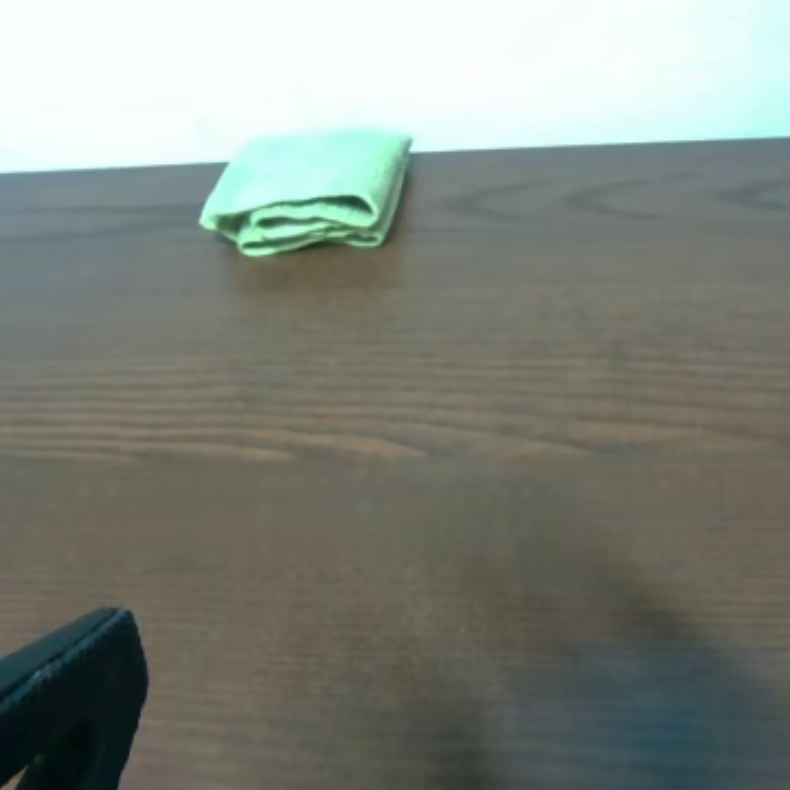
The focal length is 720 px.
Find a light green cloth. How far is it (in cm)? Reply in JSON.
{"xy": [306, 194], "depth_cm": 45.5}
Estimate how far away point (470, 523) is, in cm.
29.9
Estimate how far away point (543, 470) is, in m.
0.319
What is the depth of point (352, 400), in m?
0.363
